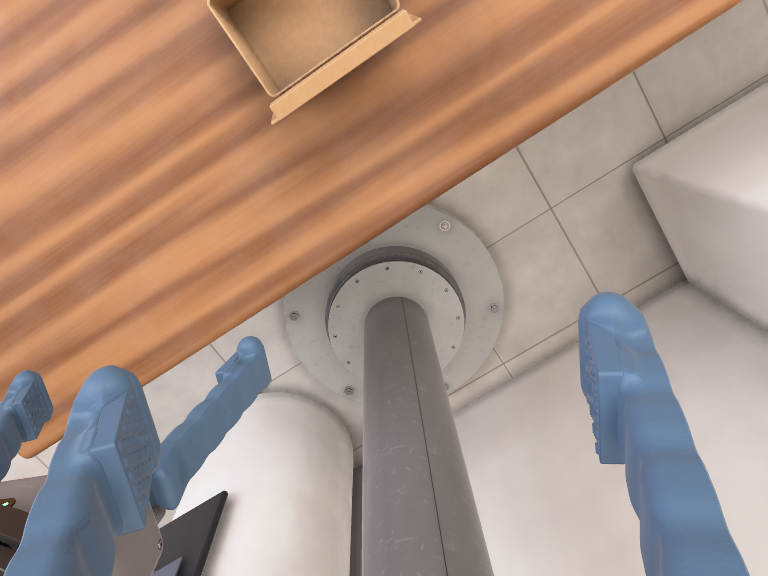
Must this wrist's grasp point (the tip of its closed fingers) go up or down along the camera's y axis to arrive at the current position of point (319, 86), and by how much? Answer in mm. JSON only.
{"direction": "up", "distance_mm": 166}

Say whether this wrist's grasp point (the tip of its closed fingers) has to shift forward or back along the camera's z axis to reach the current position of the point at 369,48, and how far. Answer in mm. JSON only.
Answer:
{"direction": "forward", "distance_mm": 228}

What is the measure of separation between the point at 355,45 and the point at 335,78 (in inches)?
1.00

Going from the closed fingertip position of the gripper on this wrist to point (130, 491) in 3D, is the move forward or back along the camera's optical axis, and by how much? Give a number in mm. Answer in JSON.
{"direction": "back", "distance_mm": 35}

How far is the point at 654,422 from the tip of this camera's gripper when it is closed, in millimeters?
84

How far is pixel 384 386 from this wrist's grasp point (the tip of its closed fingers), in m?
0.804

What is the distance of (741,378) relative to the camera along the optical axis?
1.123 metres

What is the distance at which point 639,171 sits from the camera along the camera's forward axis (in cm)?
134.6

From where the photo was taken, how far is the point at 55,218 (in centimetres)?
59.3

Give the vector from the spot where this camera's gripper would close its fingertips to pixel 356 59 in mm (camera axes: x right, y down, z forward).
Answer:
(-13, -183, 231)

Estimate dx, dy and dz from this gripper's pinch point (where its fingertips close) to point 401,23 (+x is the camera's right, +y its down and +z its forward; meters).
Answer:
(0.018, -0.204, 0.224)

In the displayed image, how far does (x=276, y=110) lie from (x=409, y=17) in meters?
0.110

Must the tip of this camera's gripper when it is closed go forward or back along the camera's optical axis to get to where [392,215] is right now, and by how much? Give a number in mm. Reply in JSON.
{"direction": "forward", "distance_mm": 427}

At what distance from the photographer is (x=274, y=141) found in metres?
0.574

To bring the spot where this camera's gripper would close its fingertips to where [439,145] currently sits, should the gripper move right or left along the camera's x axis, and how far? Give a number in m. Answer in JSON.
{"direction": "right", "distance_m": 0.061}

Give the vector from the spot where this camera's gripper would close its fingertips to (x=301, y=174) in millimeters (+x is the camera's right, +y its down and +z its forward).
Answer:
(-76, -138, 410)

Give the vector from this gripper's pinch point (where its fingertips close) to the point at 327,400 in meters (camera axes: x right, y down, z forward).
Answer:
(-0.145, 0.274, 1.403)

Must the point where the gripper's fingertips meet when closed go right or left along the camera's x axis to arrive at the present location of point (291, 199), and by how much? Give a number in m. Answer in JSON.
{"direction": "left", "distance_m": 0.087}

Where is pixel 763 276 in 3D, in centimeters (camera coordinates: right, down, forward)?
(67.8, -2.1, 105.5)
